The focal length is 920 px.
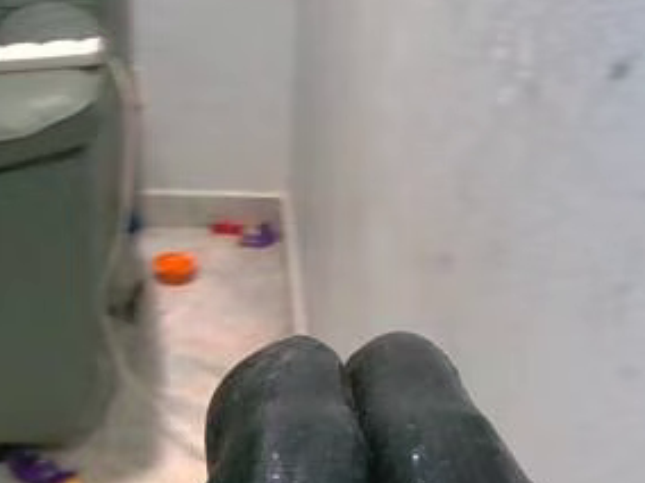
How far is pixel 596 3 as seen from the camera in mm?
384

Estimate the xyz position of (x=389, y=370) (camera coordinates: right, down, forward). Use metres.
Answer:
(0.006, 0.012, 0.086)

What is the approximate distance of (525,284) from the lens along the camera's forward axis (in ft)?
1.46

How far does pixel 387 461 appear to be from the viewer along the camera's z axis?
2.77 inches

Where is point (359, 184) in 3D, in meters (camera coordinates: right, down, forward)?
(0.036, -0.055, 0.941)

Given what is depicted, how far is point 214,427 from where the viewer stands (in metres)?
0.08

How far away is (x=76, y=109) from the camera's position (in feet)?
3.51

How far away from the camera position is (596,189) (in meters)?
0.37

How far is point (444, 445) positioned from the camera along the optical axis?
70 millimetres

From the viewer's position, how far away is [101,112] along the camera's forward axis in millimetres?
1112

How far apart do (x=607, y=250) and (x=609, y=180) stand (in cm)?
2.7

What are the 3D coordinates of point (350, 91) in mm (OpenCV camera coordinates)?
(29, -161, 1028)

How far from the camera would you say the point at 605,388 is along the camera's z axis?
347 mm
